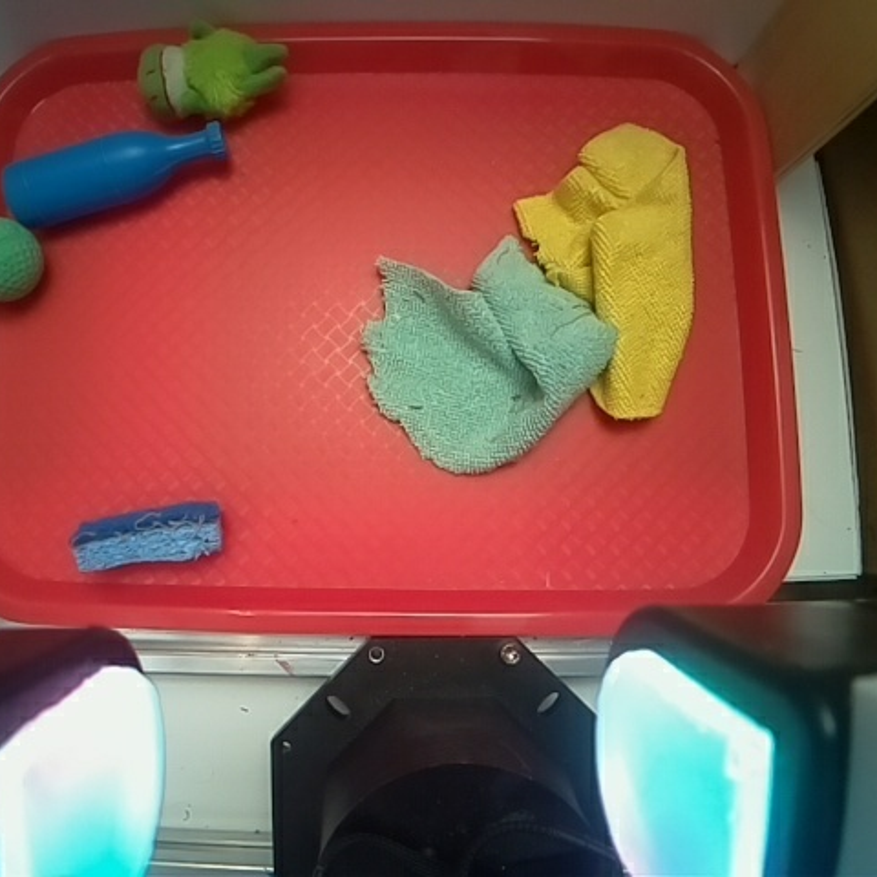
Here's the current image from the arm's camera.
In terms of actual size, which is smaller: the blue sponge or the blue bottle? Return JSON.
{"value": "blue sponge"}
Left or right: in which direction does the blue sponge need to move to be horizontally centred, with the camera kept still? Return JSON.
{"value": "right"}
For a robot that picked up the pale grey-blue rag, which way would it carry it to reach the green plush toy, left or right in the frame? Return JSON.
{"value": "left"}
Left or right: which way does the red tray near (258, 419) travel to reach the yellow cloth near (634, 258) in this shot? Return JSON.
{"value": "right"}
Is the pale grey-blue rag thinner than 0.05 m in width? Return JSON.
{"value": false}
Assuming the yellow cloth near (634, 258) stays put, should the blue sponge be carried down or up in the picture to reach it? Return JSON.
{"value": "up"}
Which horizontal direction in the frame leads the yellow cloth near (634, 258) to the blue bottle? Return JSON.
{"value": "left"}
